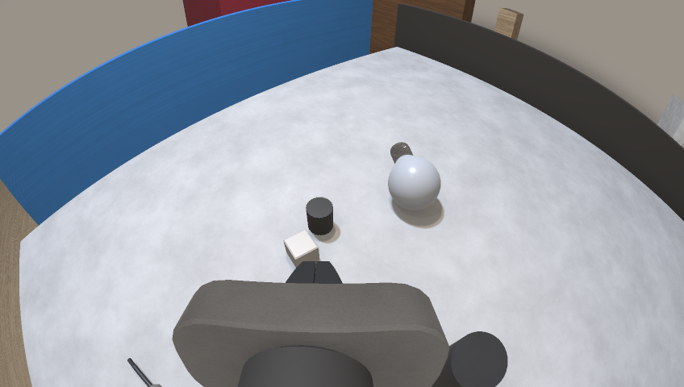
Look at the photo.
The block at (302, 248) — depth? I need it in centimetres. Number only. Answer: 25.4
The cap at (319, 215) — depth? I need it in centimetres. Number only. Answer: 27.3
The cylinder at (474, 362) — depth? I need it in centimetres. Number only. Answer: 13.8
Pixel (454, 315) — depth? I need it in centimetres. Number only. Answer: 23.3
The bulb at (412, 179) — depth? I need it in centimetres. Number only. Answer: 27.9
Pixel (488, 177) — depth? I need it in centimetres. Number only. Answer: 36.1
